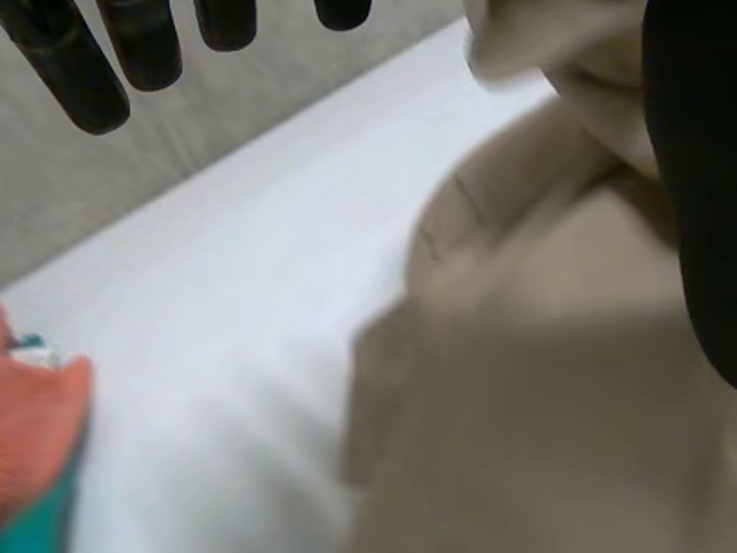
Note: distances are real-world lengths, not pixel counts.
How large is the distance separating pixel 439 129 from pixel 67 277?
0.32m

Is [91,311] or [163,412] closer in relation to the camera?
[163,412]

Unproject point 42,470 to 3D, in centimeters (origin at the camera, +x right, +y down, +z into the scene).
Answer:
(-14.1, 8.4, 30.2)

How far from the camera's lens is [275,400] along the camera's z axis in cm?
31.7

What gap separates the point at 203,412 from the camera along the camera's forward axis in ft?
1.08

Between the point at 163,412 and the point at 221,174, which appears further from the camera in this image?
the point at 221,174

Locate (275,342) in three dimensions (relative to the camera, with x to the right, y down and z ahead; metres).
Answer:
(-0.047, 0.034, 0.360)

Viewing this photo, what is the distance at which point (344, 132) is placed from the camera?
2.010 feet

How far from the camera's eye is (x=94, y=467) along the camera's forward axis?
32.0 centimetres

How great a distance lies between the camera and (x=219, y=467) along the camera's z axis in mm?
291

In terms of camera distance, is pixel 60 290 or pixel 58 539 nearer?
pixel 58 539

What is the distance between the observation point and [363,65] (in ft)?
2.54

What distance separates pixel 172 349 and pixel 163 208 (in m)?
0.28

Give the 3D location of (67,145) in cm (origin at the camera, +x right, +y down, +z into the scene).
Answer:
(-27.3, -11.9, 64.3)

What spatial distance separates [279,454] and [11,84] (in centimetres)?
48.1

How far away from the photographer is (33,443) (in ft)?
1.03

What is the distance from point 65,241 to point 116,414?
0.36 m

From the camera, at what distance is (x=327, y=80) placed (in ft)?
2.49

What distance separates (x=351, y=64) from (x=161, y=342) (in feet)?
1.51

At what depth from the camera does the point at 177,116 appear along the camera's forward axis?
0.69 m

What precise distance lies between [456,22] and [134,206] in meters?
0.41
